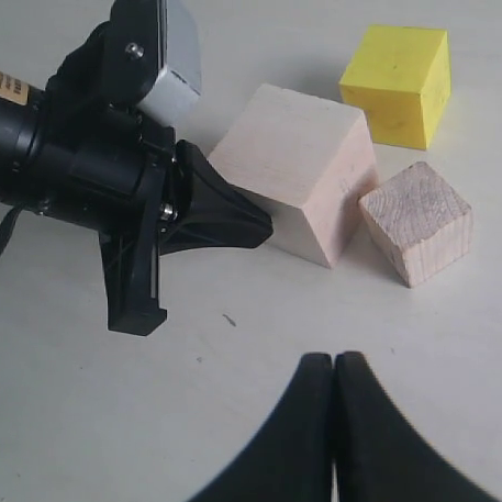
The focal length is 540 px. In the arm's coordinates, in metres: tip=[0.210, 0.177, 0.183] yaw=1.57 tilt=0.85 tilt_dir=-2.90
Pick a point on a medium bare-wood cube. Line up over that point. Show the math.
Medium bare-wood cube: pixel (420, 221)
Spot straight below the gripper: (419, 466)
Gap right in the image ≈ 0.014 m
Gap up in the image ≈ 0.130 m
Image right, in the arm's axes = (cos(yaw), sin(yaw)) = (cos(1.57), sin(1.57)) = (0.001, 1.000)
Image up, in the arm's axes = (-sin(yaw), cos(yaw)) = (-1.000, 0.001)
Move = gap right * image right + gap up * image up = 0.014 * (0.001, 1.000) + 0.130 * (-1.000, 0.001) = (-0.130, 0.014) m
Target = tip + move = (0.210, 0.177) + (-0.130, 0.014) = (0.080, 0.191) m
Length of the move = sqrt((-0.130)^2 + 0.014^2) = 0.131 m
Lined up already (within 0.02 m)? 0.131 >= 0.02, so no
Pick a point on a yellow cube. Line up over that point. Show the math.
Yellow cube: pixel (399, 81)
Spot straight below the gripper: (419, 466)
Gap right in the image ≈ 0.008 m (measured in the arm's xy plane; from this camera angle, the point appears left of the landing spot)
Gap up in the image ≈ 0.236 m
Image right, in the arm's axes = (cos(yaw), sin(yaw)) = (cos(1.57), sin(1.57)) = (0.001, 1.000)
Image up, in the arm's axes = (-sin(yaw), cos(yaw)) = (-1.000, 0.001)
Move = gap right * image right + gap up * image up = 0.008 * (0.001, 1.000) + 0.236 * (-1.000, 0.001) = (-0.236, 0.008) m
Target = tip + move = (0.210, 0.177) + (-0.236, 0.008) = (-0.026, 0.185) m
Length of the move = sqrt((-0.236)^2 + 0.008^2) = 0.236 m
Lined up already (within 0.02 m)? 0.236 >= 0.02, so no
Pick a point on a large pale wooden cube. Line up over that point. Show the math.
Large pale wooden cube: pixel (297, 165)
Spot straight below the gripper: (419, 466)
Gap right in the image ≈ -0.054 m
Gap up in the image ≈ 0.162 m
Image right, in the arm's axes = (cos(yaw), sin(yaw)) = (cos(1.57), sin(1.57)) = (0.001, 1.000)
Image up, in the arm's axes = (-sin(yaw), cos(yaw)) = (-1.000, 0.001)
Move = gap right * image right + gap up * image up = -0.054 * (0.001, 1.000) + 0.162 * (-1.000, 0.001) = (-0.162, -0.054) m
Target = tip + move = (0.210, 0.177) + (-0.162, -0.054) = (0.048, 0.123) m
Length of the move = sqrt((-0.162)^2 + (-0.054)^2) = 0.171 m
Lined up already (within 0.02 m)? 0.171 >= 0.02, so no
